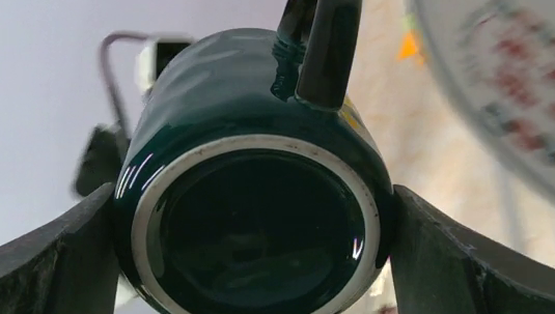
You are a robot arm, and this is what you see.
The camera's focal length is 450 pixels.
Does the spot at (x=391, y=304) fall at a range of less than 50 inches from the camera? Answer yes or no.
yes

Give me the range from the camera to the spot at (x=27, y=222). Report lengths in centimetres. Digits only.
77.0

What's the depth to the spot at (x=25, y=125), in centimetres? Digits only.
73.7

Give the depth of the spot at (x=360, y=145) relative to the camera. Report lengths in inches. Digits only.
4.7

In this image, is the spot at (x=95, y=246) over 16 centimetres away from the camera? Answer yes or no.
no

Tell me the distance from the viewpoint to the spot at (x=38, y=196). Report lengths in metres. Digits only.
0.765

